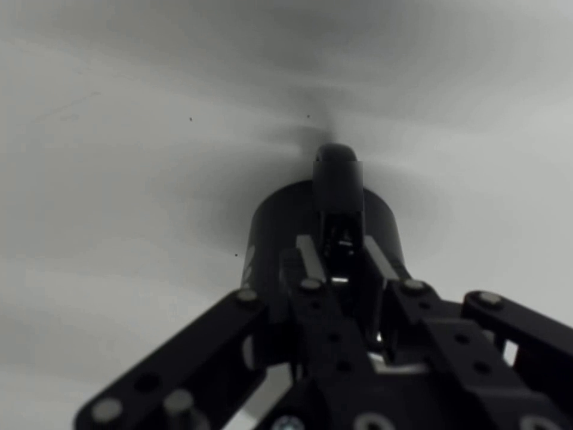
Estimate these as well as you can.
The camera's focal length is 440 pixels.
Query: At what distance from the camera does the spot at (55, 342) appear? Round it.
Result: It's roughly 0.37 m from the lens.
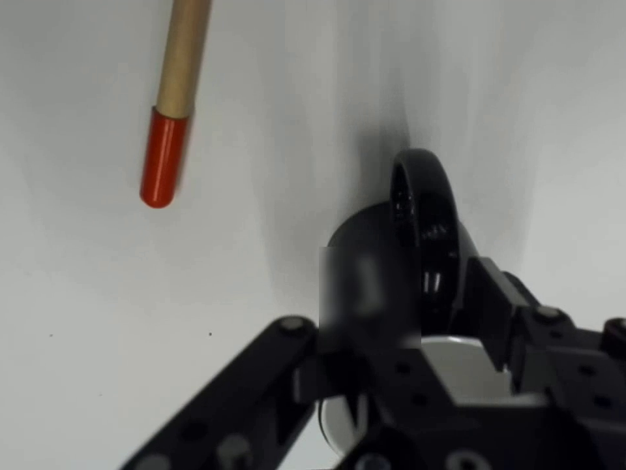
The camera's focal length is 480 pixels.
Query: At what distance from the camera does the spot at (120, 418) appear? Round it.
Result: It's roughly 0.34 m from the lens.
